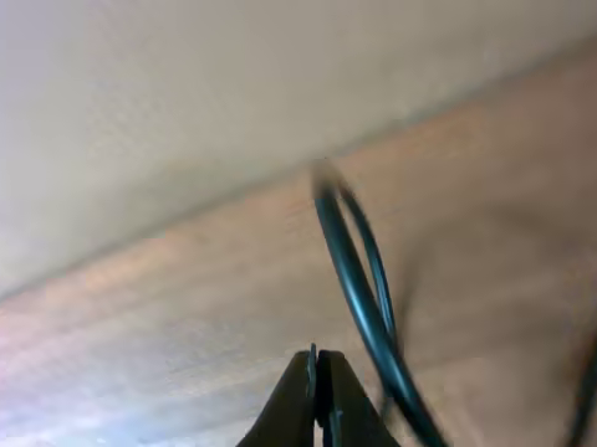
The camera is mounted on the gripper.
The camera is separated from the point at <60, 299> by 25cm.
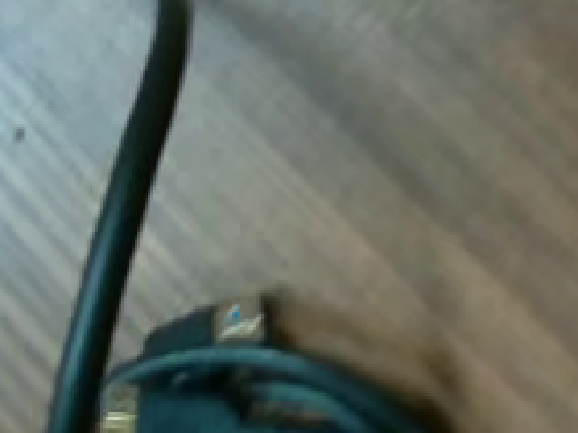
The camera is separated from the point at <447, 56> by 15cm.
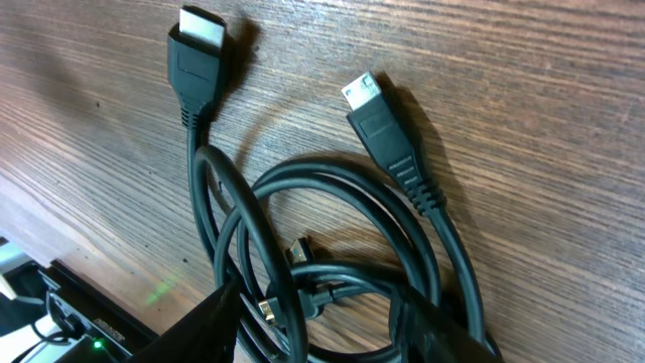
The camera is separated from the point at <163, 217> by 21cm.
